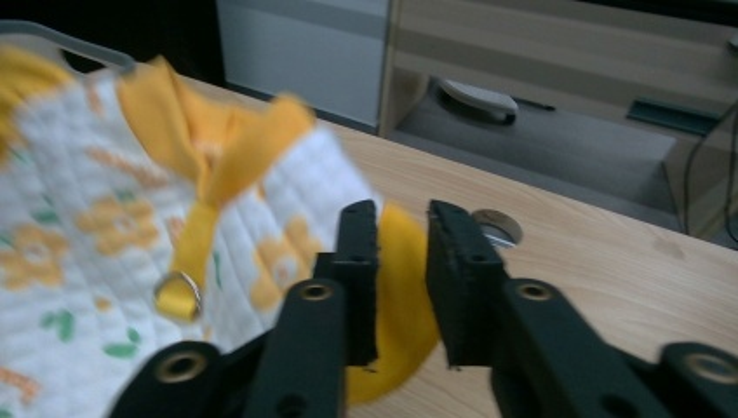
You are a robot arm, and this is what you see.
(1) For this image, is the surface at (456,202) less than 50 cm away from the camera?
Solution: yes
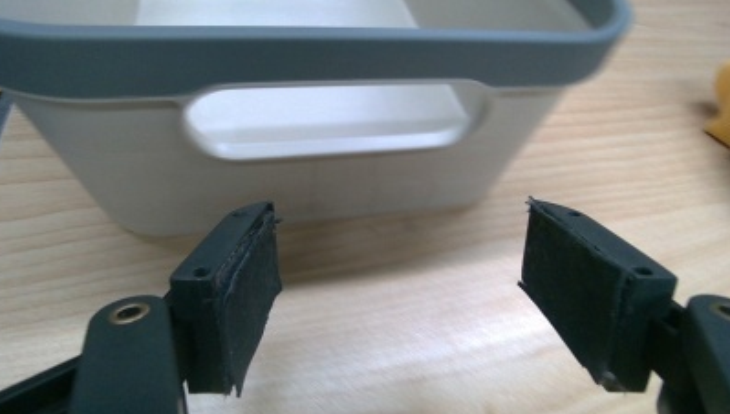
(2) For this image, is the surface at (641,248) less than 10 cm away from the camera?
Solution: no
